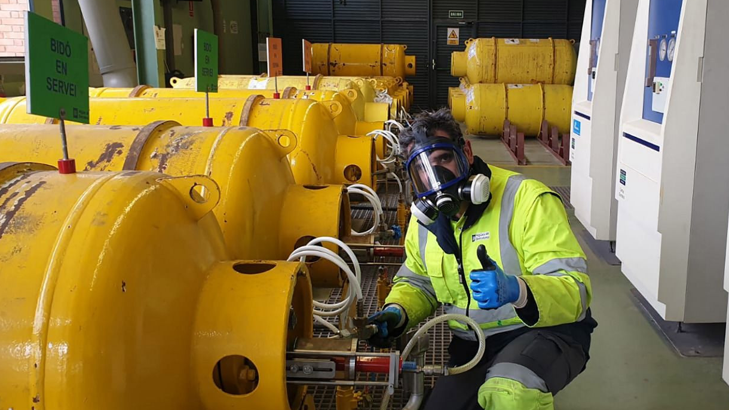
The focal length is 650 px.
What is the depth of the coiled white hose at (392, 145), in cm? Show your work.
Edges: (377, 129), (392, 162)
Actual size ≈ 27.7 cm
Size in pixels = √((392 − 377)² + (162 − 129)²) = 36 px
Depth = focal length × actual size / size in pixels = 650 × 27.7 / 36 = 500.1 cm
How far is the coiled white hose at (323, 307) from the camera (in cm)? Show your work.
Edges: (312, 239), (355, 334)
Actual size ≈ 36.4 cm
Size in pixels = √((355 − 312)² + (334 − 239)²) = 104 px
Depth = focal length × actual size / size in pixels = 650 × 36.4 / 104 = 227.5 cm
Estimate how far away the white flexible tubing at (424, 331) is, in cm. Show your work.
Edges: (402, 350), (485, 349)
Actual size ≈ 23.3 cm
Size in pixels = √((485 − 402)² + (350 − 349)²) = 83 px
Depth = focal length × actual size / size in pixels = 650 × 23.3 / 83 = 182.5 cm
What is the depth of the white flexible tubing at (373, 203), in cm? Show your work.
Edges: (359, 183), (365, 236)
Actual size ≈ 27.6 cm
Size in pixels = √((365 − 359)² + (236 − 183)²) = 53 px
Depth = focal length × actual size / size in pixels = 650 × 27.6 / 53 = 338.5 cm
